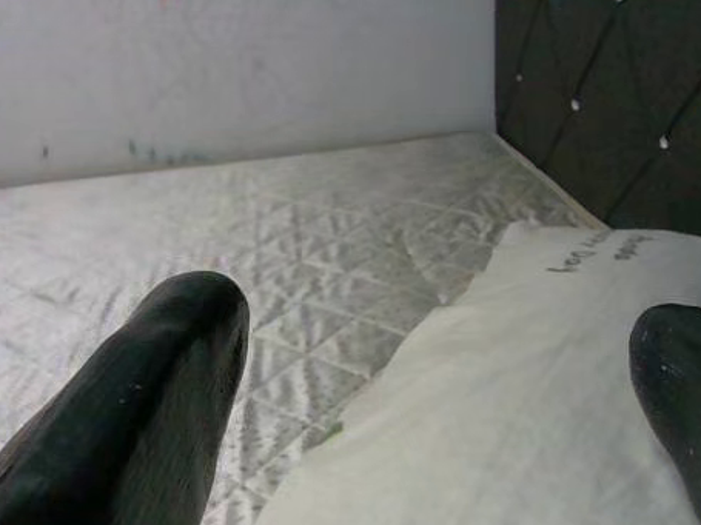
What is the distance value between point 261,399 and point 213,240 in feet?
1.482

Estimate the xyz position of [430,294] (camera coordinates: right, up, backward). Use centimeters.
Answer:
(11.2, -4.6, -86.8)

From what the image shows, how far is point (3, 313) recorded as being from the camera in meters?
0.943

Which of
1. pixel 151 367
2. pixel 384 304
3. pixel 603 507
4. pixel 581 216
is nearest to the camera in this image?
pixel 151 367

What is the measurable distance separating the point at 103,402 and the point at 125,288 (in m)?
0.955

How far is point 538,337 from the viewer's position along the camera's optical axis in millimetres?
487

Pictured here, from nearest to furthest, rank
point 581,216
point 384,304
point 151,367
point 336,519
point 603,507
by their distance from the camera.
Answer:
point 151,367, point 603,507, point 336,519, point 384,304, point 581,216

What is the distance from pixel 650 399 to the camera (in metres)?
0.094

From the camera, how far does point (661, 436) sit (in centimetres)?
9.4

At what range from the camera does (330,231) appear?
1.082 meters

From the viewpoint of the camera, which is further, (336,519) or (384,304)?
(384,304)

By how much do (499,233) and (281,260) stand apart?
0.358 meters

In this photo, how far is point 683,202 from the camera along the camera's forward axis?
0.773m

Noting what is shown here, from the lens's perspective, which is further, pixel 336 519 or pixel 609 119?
pixel 609 119

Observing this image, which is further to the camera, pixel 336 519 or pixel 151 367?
pixel 336 519

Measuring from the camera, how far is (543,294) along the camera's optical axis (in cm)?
54.6

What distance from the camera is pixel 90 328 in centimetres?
87.8

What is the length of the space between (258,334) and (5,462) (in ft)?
2.523

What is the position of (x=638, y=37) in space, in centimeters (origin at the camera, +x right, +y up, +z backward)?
(39.1, 30.6, -82.5)

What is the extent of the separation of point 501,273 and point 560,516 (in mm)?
325

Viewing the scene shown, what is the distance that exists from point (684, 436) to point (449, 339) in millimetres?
447

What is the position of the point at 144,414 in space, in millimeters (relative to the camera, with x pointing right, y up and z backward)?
(-22, -16, -69)

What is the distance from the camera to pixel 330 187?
1265 millimetres
